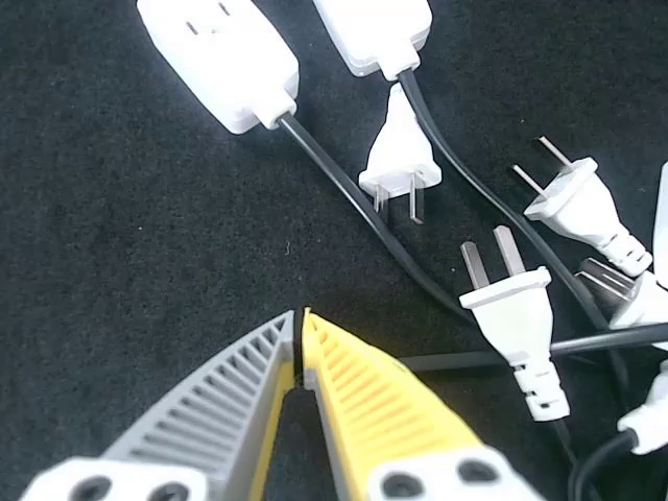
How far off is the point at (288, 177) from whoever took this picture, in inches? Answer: 6.1 inches
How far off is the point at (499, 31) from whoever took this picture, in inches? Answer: 6.7 inches
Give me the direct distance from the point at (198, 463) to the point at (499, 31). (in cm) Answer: 16.6 centimetres
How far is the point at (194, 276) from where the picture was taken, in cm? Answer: 14.8 centimetres
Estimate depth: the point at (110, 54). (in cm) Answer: 16.1 centimetres
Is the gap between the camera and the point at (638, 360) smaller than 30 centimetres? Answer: yes
